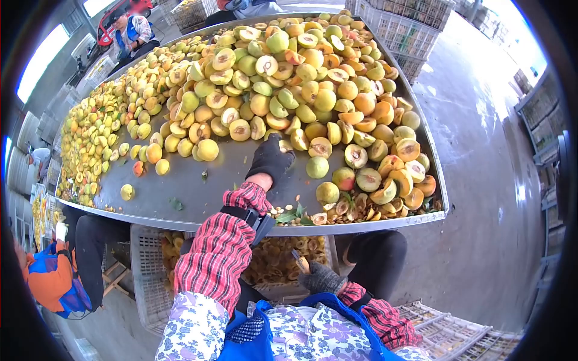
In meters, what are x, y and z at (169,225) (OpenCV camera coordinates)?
(-0.314, 0.126, 0.404)

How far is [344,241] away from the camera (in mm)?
799

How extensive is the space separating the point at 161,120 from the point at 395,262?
3.055 ft

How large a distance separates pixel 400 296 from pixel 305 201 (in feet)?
2.574

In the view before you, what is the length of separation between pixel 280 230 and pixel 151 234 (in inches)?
29.63

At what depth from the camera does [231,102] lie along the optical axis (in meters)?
0.491

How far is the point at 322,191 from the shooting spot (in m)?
0.424

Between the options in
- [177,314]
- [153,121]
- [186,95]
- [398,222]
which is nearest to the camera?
[177,314]

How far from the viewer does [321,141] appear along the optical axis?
1.482 feet

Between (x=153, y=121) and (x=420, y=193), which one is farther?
(x=153, y=121)

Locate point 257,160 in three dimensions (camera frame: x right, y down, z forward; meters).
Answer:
(-0.065, -0.037, 0.384)

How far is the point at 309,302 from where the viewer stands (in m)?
0.315

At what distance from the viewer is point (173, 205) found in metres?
0.463

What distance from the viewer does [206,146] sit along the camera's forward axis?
0.463 m

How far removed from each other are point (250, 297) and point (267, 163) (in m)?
0.398

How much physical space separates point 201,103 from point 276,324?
0.606 m

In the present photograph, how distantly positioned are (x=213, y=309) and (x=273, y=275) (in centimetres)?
46.2

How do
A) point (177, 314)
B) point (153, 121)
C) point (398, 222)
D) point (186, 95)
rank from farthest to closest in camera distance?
1. point (153, 121)
2. point (186, 95)
3. point (398, 222)
4. point (177, 314)

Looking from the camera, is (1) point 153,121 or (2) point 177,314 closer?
(2) point 177,314

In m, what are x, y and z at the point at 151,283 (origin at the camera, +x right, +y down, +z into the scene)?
(-0.650, 0.504, 0.588)

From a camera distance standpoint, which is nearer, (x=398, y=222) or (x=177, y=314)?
(x=177, y=314)

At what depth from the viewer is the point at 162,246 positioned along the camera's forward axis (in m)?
0.730

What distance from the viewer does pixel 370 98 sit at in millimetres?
462
